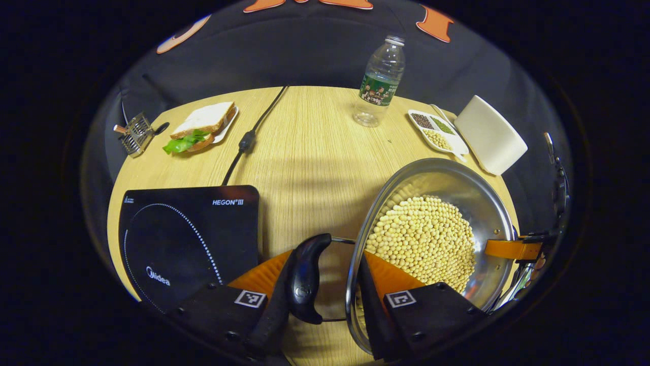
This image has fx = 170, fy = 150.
Operator: What's the distance from my viewpoint to the spot at (433, 110), in cm?
Robot: 40.5 cm
Operator: Which one is more distant from the lens: the spot at (386, 290) or the spot at (425, 172)?
Robot: the spot at (425, 172)
Operator: Which one is farther, camera-wise: the spot at (259, 281) or the spot at (347, 214)?
Robot: the spot at (347, 214)
Operator: the depth at the spot at (230, 190), in cm?
Robot: 13.5 cm
Operator: Can you measure the spot at (259, 281) to the spot at (386, 290), in cm?
Robot: 8.2 cm
Operator: How far is the spot at (389, 185) from me, looking through this camera, in cm?
Robot: 13.9 cm
Operator: If you stretched a string from the spot at (425, 172) straight to the spot at (433, 110), how long would it be, in cm?
Robot: 43.6 cm
